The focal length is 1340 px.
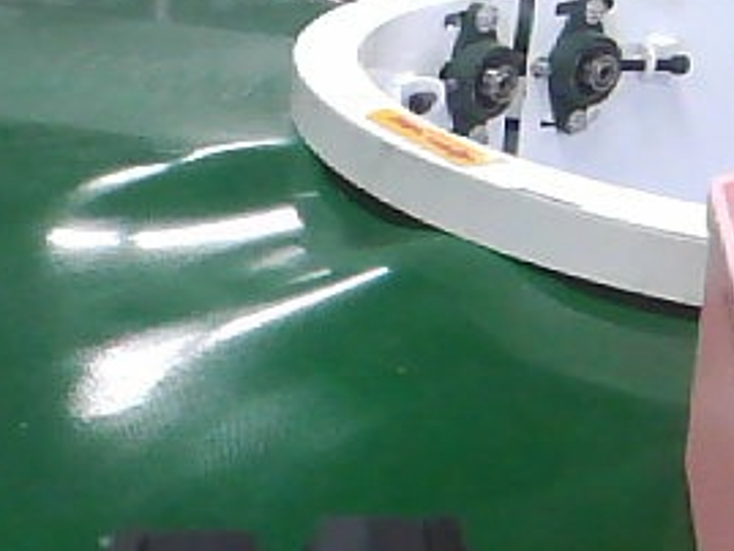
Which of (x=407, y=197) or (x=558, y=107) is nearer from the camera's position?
(x=407, y=197)

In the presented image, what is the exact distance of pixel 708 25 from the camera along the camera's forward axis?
1.075 meters

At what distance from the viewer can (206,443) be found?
45.6 centimetres

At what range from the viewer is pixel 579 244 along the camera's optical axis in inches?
23.19

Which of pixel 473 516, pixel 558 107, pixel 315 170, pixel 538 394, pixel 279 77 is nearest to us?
pixel 473 516

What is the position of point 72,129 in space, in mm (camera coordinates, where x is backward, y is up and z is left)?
(-752, 83, 166)

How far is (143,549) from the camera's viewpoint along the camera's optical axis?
0.114 metres

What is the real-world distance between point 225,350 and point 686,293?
19.5 cm

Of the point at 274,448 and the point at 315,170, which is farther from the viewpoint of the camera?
the point at 315,170

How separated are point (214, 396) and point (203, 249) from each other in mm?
137

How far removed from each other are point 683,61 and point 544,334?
0.582 m

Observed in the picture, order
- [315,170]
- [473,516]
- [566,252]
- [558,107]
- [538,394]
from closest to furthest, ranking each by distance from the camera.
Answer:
[473,516] < [538,394] < [566,252] < [315,170] < [558,107]

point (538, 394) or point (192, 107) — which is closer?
point (538, 394)

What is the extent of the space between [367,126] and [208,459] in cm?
26.1

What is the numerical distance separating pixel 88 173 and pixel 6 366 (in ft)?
0.707

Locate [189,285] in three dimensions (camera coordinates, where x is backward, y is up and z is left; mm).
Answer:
(-574, -4, 76)

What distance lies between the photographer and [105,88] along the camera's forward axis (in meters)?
0.830

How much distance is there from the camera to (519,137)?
41.49 inches

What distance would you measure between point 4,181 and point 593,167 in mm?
555

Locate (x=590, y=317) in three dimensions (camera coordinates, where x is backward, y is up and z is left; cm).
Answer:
(-57.0, -1.7, -9.3)

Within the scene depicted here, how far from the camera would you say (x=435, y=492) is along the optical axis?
44.0 cm

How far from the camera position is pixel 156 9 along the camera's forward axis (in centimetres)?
102.9

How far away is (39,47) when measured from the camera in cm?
90.8
